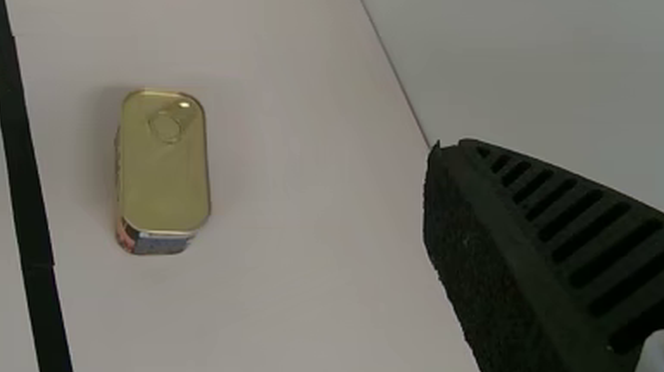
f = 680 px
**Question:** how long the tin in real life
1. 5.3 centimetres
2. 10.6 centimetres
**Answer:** 2. 10.6 centimetres

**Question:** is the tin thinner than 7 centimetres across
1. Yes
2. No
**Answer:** 1. Yes

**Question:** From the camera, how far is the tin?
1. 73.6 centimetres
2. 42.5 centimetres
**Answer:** 2. 42.5 centimetres

